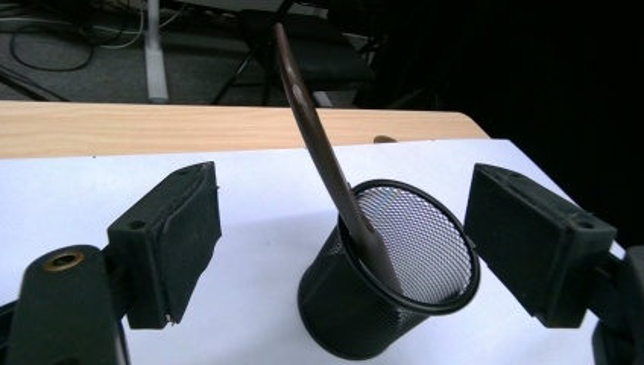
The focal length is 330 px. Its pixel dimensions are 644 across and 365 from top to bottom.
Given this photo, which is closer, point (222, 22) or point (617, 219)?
point (617, 219)

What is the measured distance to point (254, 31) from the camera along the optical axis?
995mm

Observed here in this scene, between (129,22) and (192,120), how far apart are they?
156.7 centimetres

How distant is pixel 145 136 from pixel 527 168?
536 millimetres

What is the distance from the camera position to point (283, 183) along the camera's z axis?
324mm

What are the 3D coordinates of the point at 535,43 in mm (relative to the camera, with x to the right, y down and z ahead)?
(724, -471, 1108)

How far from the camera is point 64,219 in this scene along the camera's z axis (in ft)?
0.76

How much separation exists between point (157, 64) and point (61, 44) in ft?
1.22

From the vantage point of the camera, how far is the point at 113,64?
4.348 feet

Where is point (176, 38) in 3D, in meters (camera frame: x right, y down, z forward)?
(-0.709, -0.704, 1.606)

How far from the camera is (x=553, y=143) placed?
1092mm

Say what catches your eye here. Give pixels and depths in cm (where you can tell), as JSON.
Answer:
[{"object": "brown comb", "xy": [319, 152], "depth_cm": 10.9}, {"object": "black mesh cup", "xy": [395, 280]}]

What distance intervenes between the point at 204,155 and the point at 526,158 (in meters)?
0.50

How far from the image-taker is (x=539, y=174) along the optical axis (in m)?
0.52

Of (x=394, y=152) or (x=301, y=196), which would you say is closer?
(x=301, y=196)

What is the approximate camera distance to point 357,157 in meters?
0.39

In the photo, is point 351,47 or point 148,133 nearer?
point 148,133

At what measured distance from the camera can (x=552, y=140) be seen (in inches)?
43.08
